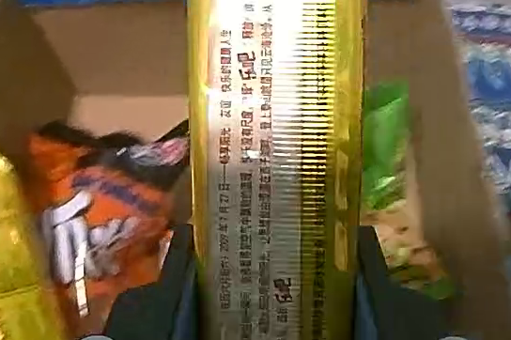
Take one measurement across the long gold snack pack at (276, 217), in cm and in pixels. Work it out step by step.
Real span ≈ 2.9 cm
Edge pixels: (190, 217), (359, 218)
Apparent span = √((359 - 190)² + (218 - 217)²) = 169 px
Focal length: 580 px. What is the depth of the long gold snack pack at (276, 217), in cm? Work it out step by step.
Distance from the camera = focal length · real span / apparent span = 580 · 2.9 / 169 = 10.0 cm
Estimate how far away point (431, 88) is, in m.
0.271
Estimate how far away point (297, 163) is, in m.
0.097
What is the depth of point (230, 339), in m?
0.097
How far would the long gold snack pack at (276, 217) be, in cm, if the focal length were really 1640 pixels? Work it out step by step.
Distance from the camera = focal length · real span / apparent span = 1640 · 2.9 / 169 = 28.1 cm
